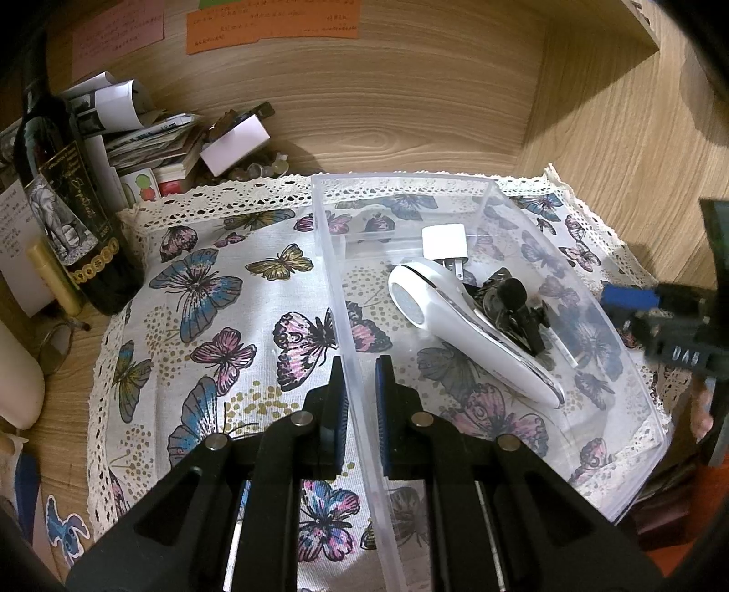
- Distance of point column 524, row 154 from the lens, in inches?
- 16 in
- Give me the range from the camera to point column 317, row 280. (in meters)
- 0.23 m
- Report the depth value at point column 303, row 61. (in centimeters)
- 24 cm
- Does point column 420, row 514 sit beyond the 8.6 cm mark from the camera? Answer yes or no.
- Yes
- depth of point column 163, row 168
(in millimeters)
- 196 mm
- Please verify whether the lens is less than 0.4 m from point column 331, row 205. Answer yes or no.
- Yes
